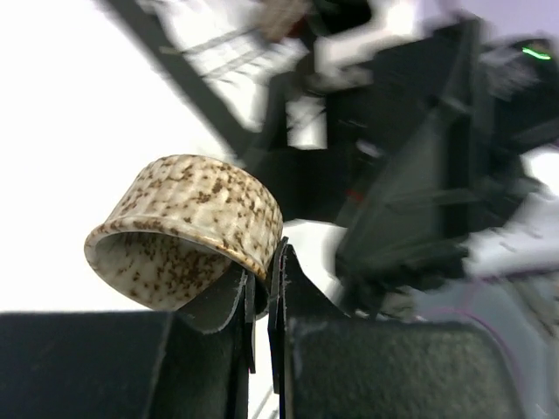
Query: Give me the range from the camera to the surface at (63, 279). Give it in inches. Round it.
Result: About 11 in.
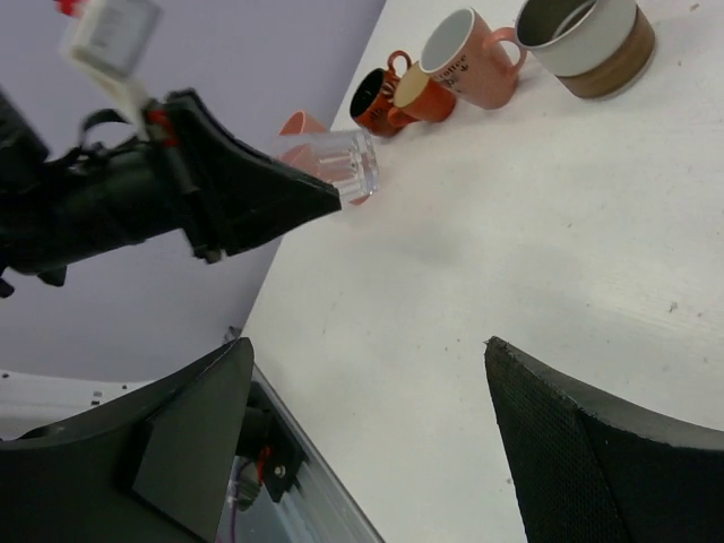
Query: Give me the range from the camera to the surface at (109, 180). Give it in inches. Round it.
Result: About 10 in.
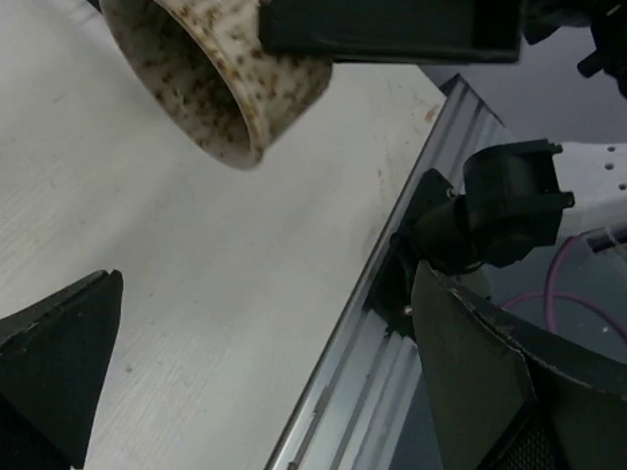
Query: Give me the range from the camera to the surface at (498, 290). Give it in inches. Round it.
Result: About 23 in.
